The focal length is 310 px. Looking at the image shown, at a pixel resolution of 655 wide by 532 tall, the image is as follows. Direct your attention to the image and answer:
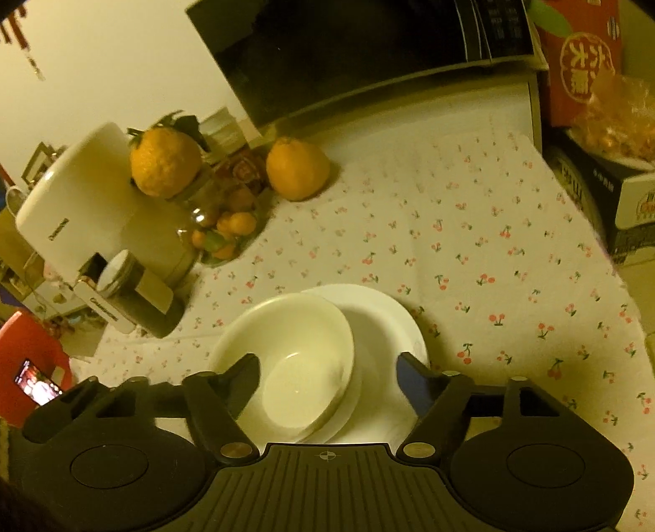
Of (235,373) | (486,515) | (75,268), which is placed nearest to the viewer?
(486,515)

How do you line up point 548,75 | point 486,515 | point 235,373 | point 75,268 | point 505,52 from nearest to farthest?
point 486,515 → point 235,373 → point 505,52 → point 75,268 → point 548,75

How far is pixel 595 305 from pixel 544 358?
2.71 inches

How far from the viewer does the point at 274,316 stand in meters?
0.219

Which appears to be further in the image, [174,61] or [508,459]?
[174,61]

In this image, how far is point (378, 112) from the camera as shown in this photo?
1.450 ft

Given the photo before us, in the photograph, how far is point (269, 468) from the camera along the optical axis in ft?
0.156

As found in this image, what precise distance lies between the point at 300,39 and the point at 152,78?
312 millimetres

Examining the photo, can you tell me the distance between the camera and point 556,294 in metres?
0.206

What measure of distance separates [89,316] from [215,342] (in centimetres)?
119.4

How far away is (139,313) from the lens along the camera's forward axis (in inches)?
13.86

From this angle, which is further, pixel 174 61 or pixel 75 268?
pixel 174 61

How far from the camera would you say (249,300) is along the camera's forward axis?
13.95 inches

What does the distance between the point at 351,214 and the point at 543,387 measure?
0.967 ft

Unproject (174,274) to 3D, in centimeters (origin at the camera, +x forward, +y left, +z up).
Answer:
(44.3, 23.6, -1.1)

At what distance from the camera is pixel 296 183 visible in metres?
0.427

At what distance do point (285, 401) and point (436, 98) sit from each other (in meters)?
0.455

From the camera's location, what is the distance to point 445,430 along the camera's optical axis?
59mm

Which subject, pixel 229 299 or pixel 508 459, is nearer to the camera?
pixel 508 459

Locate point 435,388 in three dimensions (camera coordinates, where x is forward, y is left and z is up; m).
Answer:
(0.095, -0.036, -0.041)

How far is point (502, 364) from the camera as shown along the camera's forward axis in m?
0.195

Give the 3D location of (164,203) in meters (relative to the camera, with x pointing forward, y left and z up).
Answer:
(0.431, 0.252, 0.100)

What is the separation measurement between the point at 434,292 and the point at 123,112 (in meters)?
0.647
